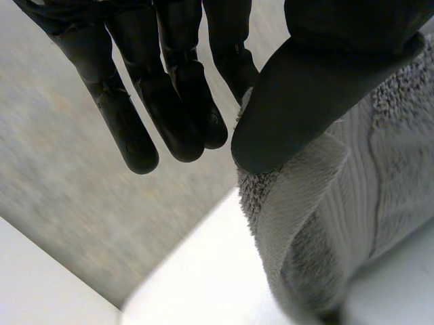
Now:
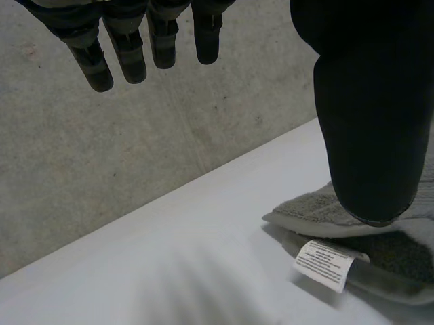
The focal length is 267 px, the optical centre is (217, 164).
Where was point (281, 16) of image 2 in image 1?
out of view
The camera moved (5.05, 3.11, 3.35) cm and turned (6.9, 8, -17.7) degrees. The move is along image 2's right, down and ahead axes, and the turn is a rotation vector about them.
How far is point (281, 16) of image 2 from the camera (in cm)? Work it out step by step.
Same point in image 1: out of view, so can't triangulate
Estimated depth ≈ 77.9 cm
